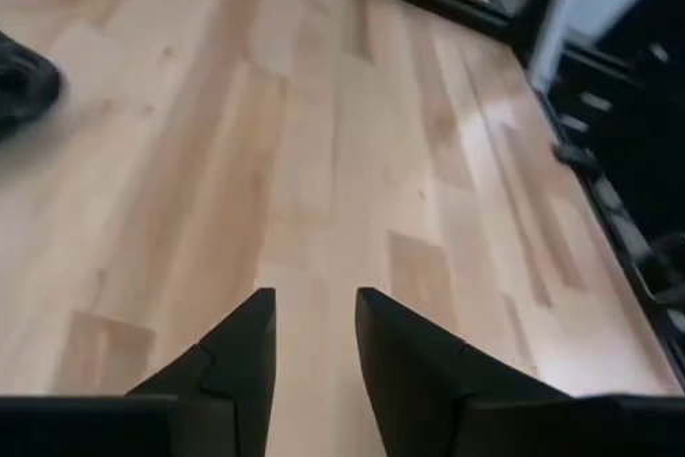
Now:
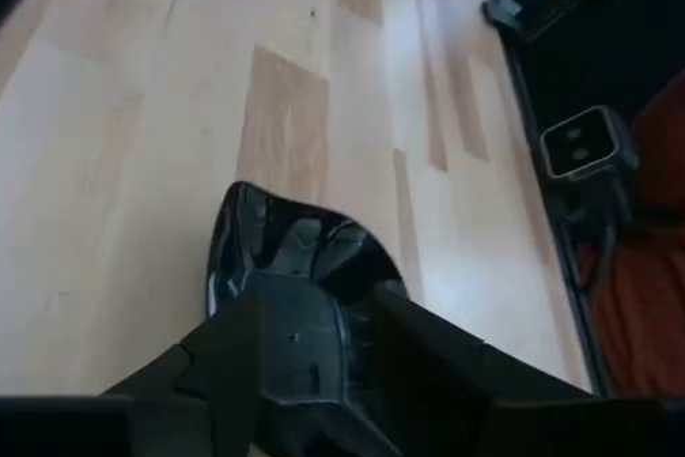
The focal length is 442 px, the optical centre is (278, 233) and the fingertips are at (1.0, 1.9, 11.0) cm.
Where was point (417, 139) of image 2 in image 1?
[520, 282]
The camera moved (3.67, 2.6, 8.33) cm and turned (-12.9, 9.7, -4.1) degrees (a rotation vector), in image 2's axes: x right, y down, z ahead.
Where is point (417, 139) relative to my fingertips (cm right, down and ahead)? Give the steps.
Match in image 1: (520, 282)
Lens distortion: small
Corrected for the turn = (520, 282) rotated by (12.9, -9.7, 4.1) degrees = (429, 195)
Parallax in y = 195 − 139 = 56 px
Pixels from centre = 195 − 233 = -38 px
Depth = (focal length × move down − pixels from centre × move ahead) ÷ parallax = (442 × 2.6 − (-38) × 8.33) ÷ 56 = (1149.2 − (-316.54)) ÷ 56 = 1465.74 ÷ 56 = 26.2 cm
Right of the camera = (x − centre x) × depth ÷ focal length = (417 − 278) × 26.2 ÷ 442 = 8.2 cm
Down from the camera = (y − centre y) × depth ÷ focal length = (139 − 233) × 26.2 ÷ 442 = -5.6 cm
From the fingertips = (right, down, depth) − fingertips = (8.2, -5.6, 26.2) − (1.0, 1.9, 11.0) = (7.2, -7.5, 15.2) cm
Is that point where the fingertips would close? no
